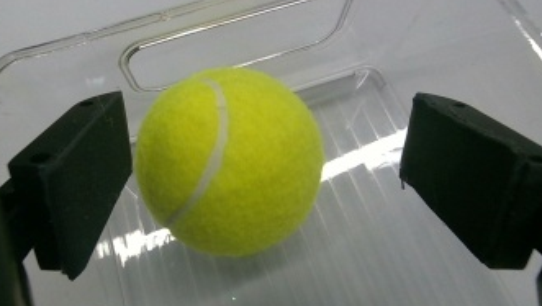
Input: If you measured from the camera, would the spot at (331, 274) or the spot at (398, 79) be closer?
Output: spot at (331, 274)
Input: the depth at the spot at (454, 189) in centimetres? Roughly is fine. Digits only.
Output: 9
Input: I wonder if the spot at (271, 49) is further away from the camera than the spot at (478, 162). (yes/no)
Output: yes
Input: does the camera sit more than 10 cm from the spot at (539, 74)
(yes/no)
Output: yes
